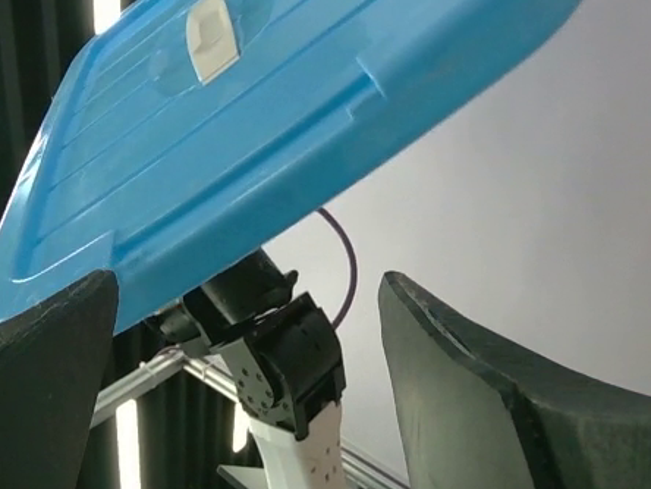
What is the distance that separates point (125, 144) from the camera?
0.871 feet

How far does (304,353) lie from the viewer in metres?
0.426

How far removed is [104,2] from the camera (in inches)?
78.70

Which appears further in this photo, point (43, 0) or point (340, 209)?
point (43, 0)

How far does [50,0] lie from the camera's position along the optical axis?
178.4 centimetres

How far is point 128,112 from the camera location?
291mm

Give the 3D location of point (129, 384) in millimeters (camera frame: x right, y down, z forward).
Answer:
(-356, 254, 1023)

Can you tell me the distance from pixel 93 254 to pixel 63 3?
206.9 centimetres

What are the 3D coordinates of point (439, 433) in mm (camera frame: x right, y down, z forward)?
(20, 33, 105)

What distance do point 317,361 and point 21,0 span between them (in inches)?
75.31

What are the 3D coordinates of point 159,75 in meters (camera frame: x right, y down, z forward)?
(-0.090, -0.091, 0.298)

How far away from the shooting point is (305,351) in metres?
0.428

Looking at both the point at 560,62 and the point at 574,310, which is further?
the point at 574,310

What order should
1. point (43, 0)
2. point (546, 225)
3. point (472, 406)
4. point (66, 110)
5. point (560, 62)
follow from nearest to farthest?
point (472, 406), point (66, 110), point (560, 62), point (546, 225), point (43, 0)

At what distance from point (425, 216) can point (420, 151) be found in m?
0.077

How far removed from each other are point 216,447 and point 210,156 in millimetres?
4114

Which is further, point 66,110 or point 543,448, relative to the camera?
point 66,110

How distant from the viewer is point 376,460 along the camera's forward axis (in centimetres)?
88.3

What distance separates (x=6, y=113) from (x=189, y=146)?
196.0 centimetres

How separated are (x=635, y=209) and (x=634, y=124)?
0.262ft

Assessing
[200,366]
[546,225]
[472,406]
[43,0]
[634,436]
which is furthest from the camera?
[43,0]

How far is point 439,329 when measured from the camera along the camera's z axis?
107 millimetres

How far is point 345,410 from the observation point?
0.881 meters
